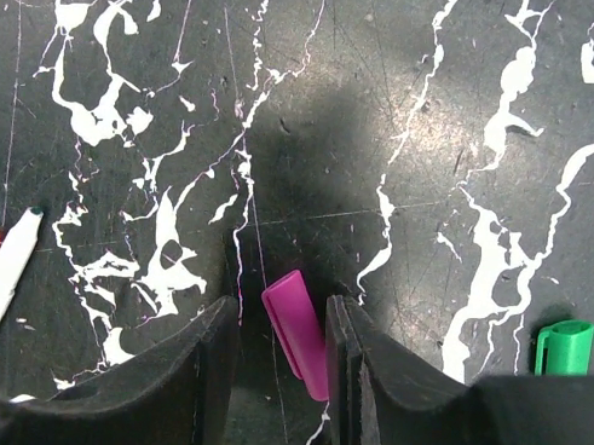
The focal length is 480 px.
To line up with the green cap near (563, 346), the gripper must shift right.
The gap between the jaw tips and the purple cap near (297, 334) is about 10 millimeters.
